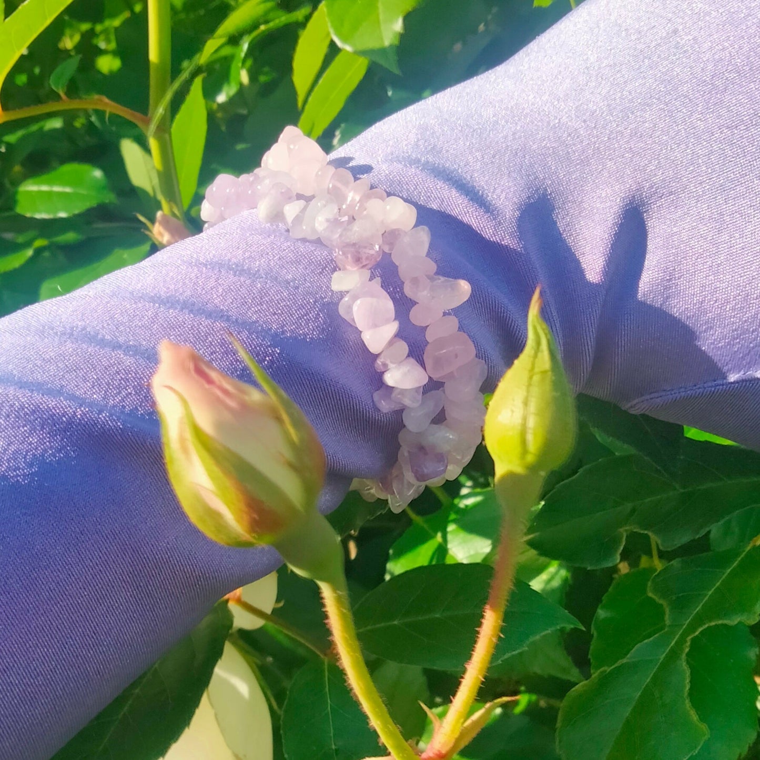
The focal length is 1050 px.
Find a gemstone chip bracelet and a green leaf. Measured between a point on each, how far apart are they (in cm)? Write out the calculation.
Gemstone chip bracelet: pixel (371, 305), depth ~ 17.3 cm
Green leaf: pixel (447, 616), depth ~ 18.8 cm
Offset in the image plane ~ 5.6 cm
Depth offset = 18.8 - 17.3 = 1.5 cm
Distance = sqrt(offset in the image plane**2 + depth offset**2) = sqrt(5.6**2 + 1.5**2) = 5.8 cm
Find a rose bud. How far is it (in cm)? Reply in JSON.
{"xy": [240, 456], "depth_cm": 12.9}
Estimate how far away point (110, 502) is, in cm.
16.2
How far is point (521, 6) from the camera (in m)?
0.265
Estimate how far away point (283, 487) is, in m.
0.133
